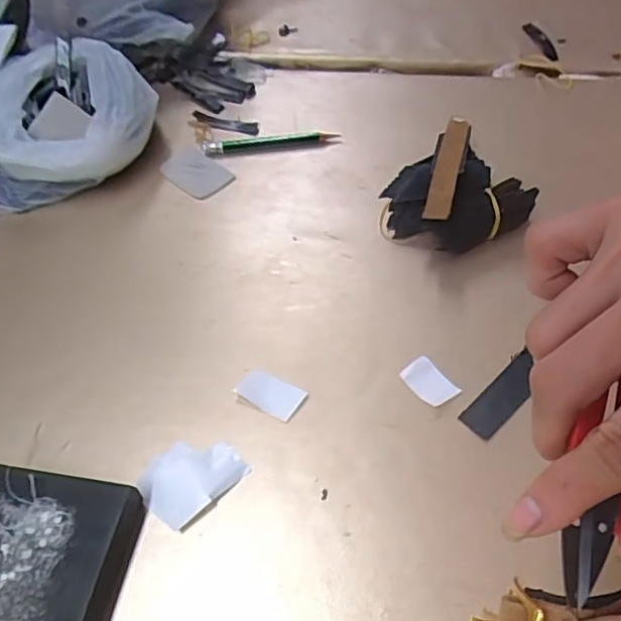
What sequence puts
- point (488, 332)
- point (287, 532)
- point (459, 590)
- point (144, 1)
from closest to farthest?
point (459, 590) → point (287, 532) → point (488, 332) → point (144, 1)

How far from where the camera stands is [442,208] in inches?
14.62

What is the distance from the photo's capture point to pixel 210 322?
389mm

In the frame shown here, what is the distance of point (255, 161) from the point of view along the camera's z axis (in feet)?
1.525

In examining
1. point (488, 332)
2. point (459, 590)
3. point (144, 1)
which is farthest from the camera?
point (144, 1)

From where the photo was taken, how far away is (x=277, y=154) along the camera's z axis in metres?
0.468

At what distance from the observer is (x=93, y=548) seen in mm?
291

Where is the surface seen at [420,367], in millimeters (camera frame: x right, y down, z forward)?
(69, 35, 349)

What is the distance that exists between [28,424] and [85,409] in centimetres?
3.2

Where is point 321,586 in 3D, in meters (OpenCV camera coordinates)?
(0.005, 0.144, 0.286)

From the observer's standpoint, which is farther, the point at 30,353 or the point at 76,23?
the point at 76,23

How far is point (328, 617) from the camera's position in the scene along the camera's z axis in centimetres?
27.6

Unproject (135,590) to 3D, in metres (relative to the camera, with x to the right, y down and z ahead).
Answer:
(-0.093, 0.149, 0.302)

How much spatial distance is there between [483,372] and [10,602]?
27.8 centimetres

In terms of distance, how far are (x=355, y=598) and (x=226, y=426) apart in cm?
12.5

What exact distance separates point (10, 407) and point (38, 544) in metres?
0.101

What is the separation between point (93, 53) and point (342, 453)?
1.085ft

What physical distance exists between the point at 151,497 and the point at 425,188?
264mm

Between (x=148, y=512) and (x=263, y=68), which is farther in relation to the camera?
(x=263, y=68)

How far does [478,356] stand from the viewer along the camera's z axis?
1.147 ft

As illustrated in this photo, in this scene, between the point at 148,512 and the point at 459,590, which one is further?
the point at 148,512

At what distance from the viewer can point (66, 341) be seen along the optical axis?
39.4 cm

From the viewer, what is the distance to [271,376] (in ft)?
1.175
